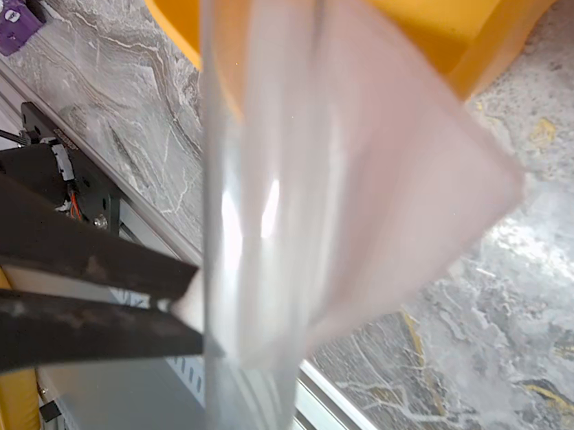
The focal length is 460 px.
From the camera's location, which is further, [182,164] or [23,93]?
[23,93]

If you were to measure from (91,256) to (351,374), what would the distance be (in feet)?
0.693

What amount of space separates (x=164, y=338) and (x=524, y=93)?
0.484ft

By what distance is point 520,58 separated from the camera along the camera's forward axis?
16.6 centimetres

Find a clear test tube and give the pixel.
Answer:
[251, 247]

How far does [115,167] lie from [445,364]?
0.299m

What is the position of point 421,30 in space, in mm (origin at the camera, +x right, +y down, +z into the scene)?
(49, -64, 180)

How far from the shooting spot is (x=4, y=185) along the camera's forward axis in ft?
0.219

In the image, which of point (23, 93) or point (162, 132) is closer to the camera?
point (162, 132)

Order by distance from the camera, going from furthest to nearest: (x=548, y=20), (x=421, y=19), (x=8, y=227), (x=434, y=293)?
(x=434, y=293)
(x=421, y=19)
(x=548, y=20)
(x=8, y=227)

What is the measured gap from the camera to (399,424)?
244 millimetres

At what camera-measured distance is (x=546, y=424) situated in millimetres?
192

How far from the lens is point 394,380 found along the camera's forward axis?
23.9 centimetres

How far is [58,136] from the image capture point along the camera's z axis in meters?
0.447

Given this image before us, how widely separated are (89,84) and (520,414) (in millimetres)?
372

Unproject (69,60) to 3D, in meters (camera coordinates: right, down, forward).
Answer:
(-0.196, -0.129, 0.399)

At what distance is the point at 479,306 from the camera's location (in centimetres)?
19.8

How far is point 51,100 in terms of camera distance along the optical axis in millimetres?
451
